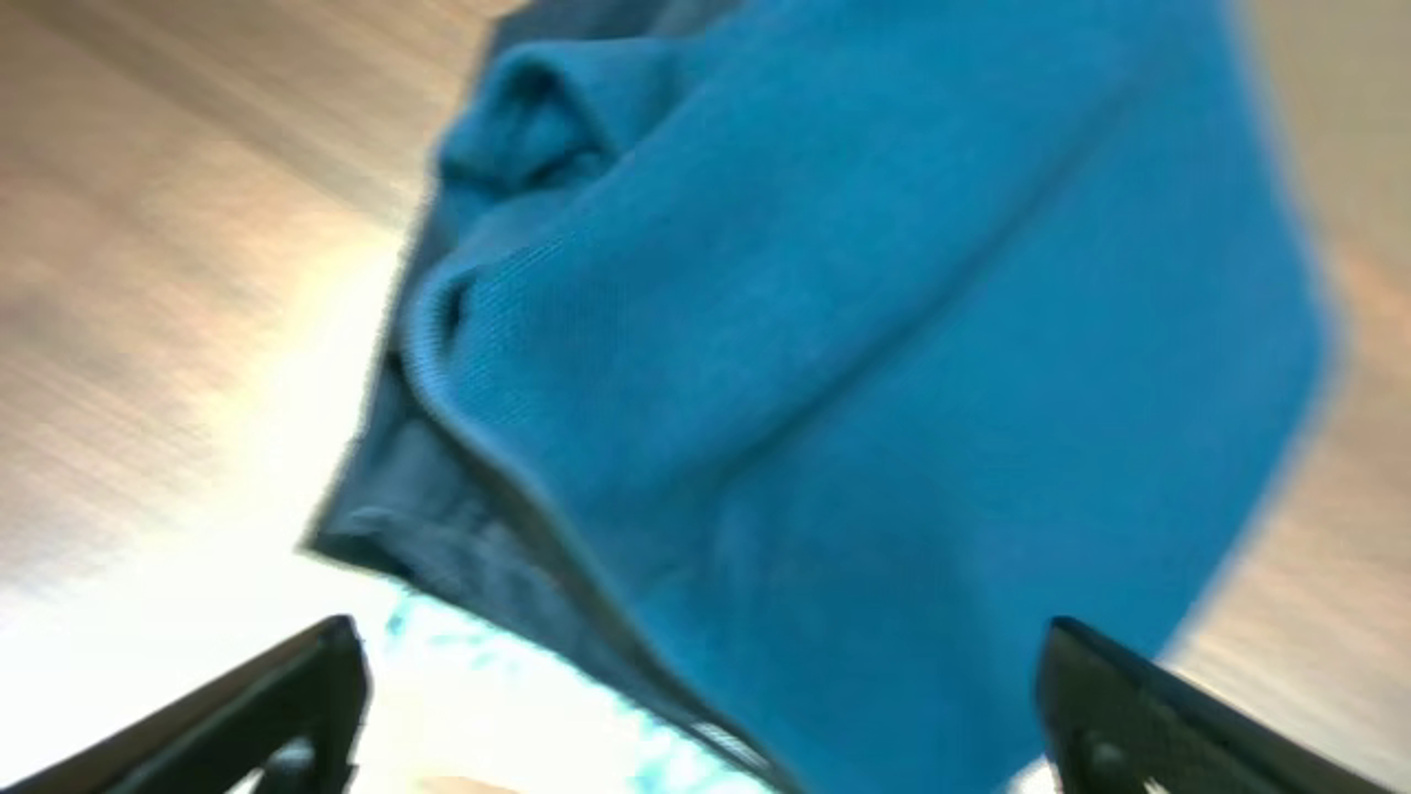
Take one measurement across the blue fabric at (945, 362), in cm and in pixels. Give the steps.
True size ≈ 22.9 cm
Opposite edges: (456, 121), (1249, 513)
Size in the image = √((1249 − 456)² + (513 − 121)²) = 885 px
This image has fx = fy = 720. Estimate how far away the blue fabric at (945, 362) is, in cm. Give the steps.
Depth = focal length × true size ÷ size in the image = 720 × 22.9 ÷ 885 = 18.6 cm
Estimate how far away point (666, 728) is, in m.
0.294
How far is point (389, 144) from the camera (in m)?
0.306
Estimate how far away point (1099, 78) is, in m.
0.175
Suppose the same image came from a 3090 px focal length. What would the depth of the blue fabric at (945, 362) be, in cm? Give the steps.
Depth = focal length × true size ÷ size in the image = 3090 × 22.9 ÷ 885 = 80.0 cm
